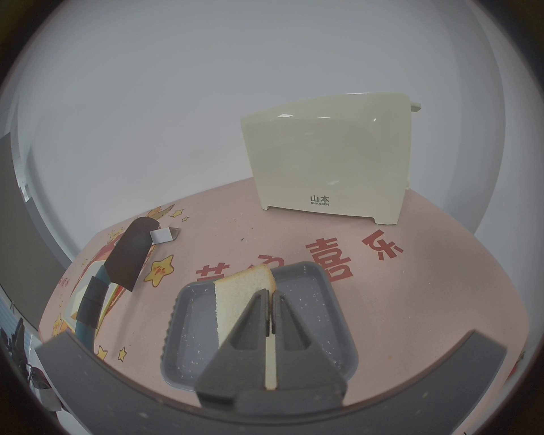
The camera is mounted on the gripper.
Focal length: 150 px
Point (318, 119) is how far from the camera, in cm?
around 13.5 cm
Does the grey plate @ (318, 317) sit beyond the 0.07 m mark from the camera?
yes
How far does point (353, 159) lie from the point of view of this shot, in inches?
around 5.6 in
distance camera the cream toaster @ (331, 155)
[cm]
around 15.1 cm
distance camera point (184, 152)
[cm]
around 37.1 cm
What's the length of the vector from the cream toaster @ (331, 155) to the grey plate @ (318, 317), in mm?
around 161 mm
